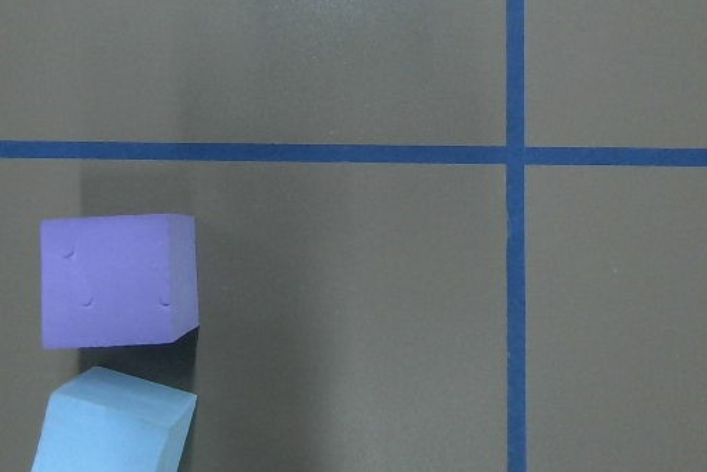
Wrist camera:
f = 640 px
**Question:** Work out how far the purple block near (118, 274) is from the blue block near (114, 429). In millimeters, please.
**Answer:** 72

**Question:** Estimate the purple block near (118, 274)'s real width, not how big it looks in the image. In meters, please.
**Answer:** 0.077

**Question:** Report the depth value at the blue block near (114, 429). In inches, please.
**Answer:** 11.7

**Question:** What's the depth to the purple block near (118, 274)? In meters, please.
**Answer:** 0.302

